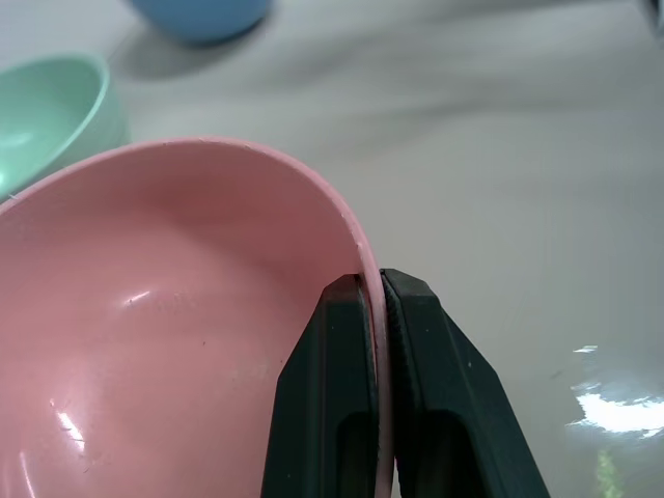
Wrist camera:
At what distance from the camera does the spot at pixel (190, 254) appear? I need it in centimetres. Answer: about 14.5 cm
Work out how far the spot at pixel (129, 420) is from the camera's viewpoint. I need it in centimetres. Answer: about 13.2 cm
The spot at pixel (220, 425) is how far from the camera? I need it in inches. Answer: about 4.9 in
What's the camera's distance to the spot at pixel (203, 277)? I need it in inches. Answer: about 5.7 in
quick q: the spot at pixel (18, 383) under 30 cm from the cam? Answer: yes
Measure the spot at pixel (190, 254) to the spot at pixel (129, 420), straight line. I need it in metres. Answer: about 0.058 m
